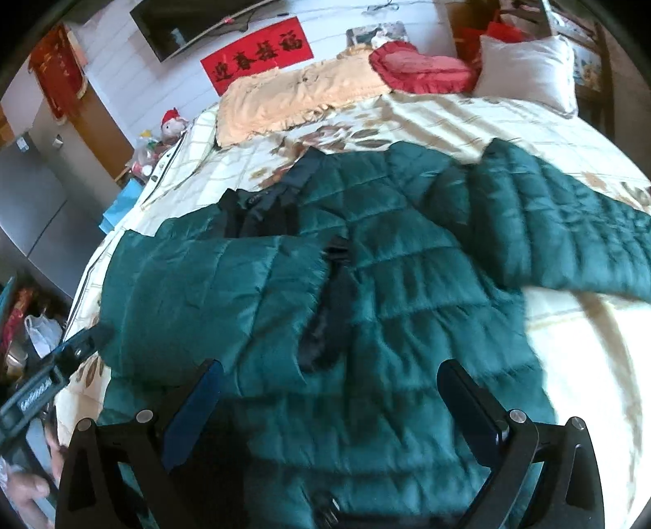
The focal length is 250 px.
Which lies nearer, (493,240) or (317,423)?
(317,423)

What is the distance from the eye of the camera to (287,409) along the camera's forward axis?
0.446 ft

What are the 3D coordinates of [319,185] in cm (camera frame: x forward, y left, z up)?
(28.1, 0.7, 9.1)

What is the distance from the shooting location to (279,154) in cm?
46.9

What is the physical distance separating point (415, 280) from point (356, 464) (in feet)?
0.409

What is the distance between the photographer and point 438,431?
102 mm

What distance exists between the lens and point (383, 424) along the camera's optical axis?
0.115 meters

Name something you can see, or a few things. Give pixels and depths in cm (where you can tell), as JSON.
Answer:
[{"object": "red banner", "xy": [259, 55]}, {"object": "white pillow", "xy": [529, 72]}, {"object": "dark collar", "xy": [262, 210], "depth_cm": 28.5}, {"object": "red cushion", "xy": [424, 68]}, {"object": "dark zipper strip", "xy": [332, 309]}, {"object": "peach blanket", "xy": [284, 97], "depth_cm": 75.8}]

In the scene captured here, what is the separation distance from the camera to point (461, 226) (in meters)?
0.171

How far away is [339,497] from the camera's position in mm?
92

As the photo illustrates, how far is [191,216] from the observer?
352 mm

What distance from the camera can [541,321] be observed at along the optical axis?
0.136m

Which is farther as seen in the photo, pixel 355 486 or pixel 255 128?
pixel 255 128

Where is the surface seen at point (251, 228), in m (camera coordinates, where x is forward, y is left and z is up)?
(0.271, 0.081, 0.041)

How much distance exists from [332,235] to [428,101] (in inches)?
19.38

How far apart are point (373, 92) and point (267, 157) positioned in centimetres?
49.8

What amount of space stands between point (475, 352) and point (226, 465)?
17.6cm

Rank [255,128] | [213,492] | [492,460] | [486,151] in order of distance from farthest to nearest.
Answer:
[255,128] → [486,151] → [213,492] → [492,460]
